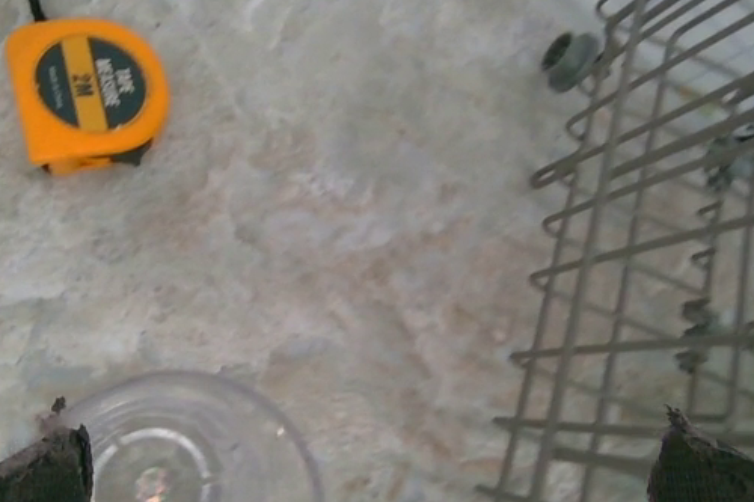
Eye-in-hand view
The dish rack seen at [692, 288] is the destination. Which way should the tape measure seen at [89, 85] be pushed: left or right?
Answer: Right
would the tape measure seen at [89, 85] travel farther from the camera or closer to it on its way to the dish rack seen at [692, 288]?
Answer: Farther
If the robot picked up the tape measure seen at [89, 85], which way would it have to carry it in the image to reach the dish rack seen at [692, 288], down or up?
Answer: Down
